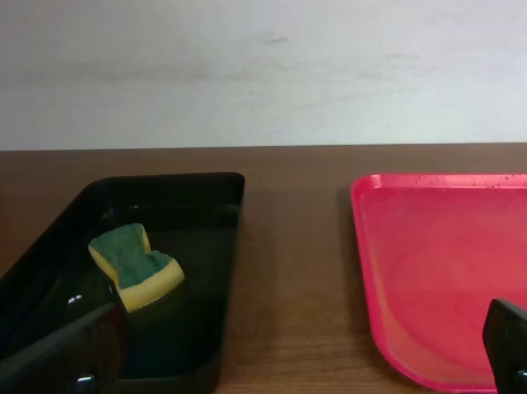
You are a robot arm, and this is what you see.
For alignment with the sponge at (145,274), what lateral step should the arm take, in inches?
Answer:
For the sponge at (145,274): 5.6 inches to the left.
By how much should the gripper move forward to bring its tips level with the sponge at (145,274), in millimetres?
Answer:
Roughly 184 millimetres.
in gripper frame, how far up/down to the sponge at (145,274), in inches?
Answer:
The TCP, moving up or down in the gripper frame to center on the sponge at (145,274), needs to go 5.2 inches down.
